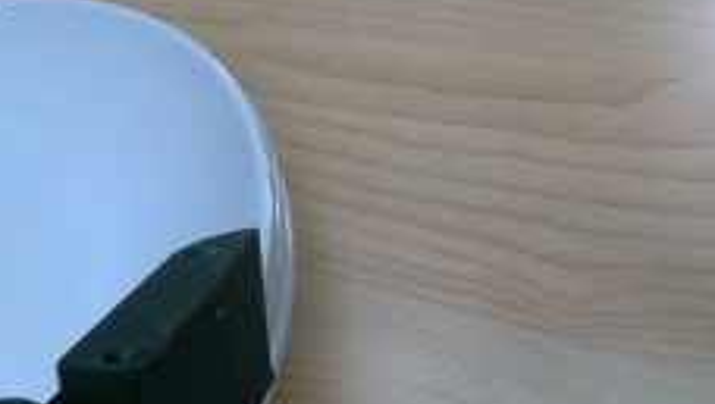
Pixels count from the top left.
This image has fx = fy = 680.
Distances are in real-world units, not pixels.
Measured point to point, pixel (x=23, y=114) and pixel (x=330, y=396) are 4.9 in apart.
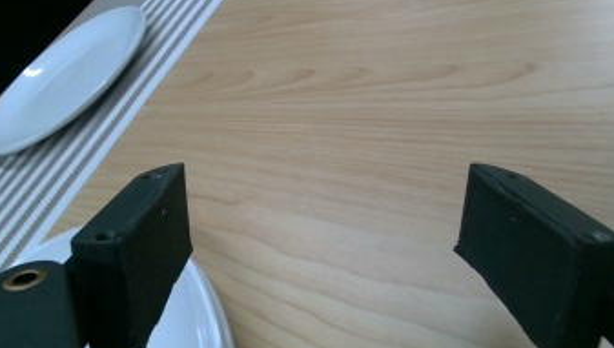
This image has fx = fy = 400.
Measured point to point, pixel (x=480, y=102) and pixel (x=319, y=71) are 3.9 in apart.
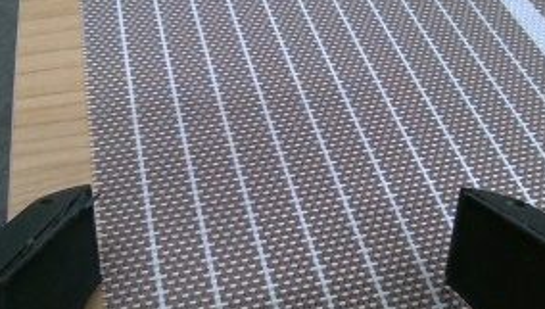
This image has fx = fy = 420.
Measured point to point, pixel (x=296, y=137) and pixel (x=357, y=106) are 0.9 in apart.
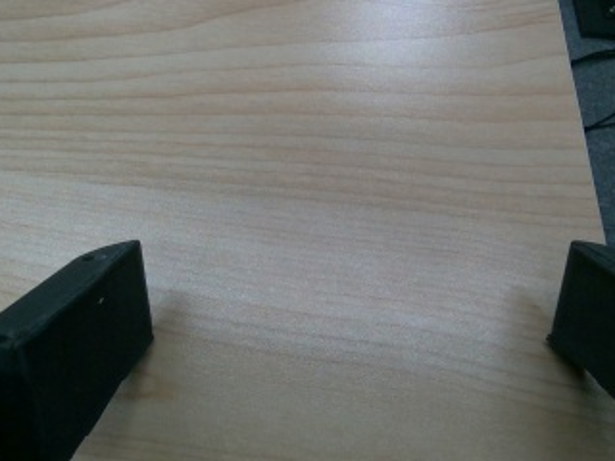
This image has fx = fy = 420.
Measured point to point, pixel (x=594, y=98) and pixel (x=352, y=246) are 50.9 in apart.
